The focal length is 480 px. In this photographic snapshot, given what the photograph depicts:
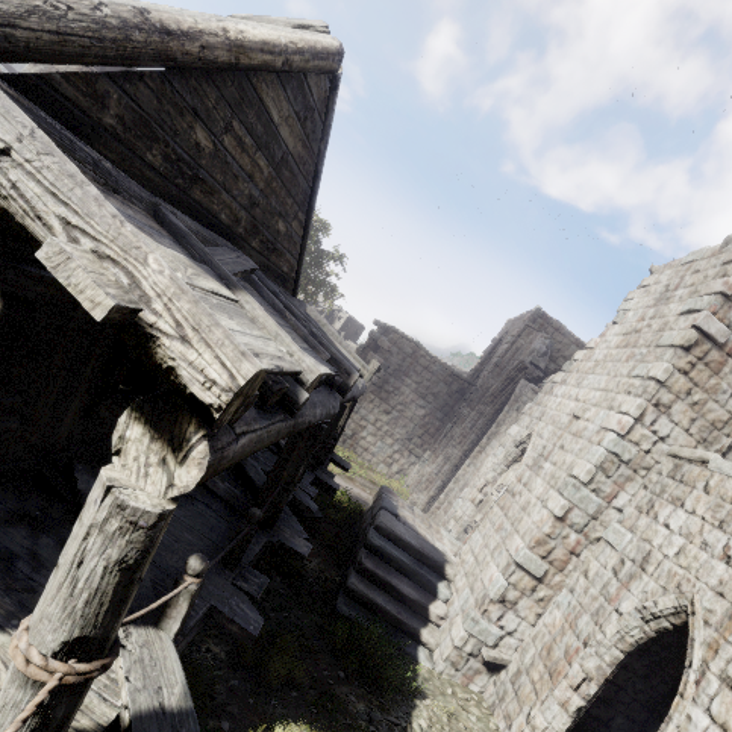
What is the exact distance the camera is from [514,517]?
34.8ft

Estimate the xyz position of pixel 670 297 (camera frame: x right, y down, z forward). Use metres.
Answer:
(7.14, -1.58, 10.85)

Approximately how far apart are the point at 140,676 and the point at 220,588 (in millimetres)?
1648

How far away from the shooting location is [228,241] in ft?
23.0

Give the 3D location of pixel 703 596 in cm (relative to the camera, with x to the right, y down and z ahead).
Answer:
(479, 327, 618)

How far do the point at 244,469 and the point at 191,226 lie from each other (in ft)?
14.4

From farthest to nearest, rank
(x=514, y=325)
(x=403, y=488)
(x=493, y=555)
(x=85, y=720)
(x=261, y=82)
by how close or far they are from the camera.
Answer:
(x=514, y=325)
(x=403, y=488)
(x=493, y=555)
(x=261, y=82)
(x=85, y=720)

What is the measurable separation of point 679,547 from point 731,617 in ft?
5.24

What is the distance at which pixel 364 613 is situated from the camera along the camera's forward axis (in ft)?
31.9

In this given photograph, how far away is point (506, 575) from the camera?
30.3 ft

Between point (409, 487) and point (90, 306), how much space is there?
68.7 feet

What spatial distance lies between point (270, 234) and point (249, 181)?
1539 mm

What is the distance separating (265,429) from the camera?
13.1 ft

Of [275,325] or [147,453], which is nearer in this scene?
[147,453]

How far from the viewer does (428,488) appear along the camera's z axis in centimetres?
2027

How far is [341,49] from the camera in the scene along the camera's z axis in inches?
272

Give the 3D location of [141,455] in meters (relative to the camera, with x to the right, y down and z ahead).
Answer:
(-1.24, 0.51, 2.82)

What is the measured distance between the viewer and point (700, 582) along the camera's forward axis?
637 cm

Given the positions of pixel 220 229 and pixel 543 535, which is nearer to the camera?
pixel 220 229

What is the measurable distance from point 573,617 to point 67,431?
8537mm

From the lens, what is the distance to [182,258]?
4300mm

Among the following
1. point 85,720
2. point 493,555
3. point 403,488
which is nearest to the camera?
point 85,720

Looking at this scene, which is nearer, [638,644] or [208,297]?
[208,297]
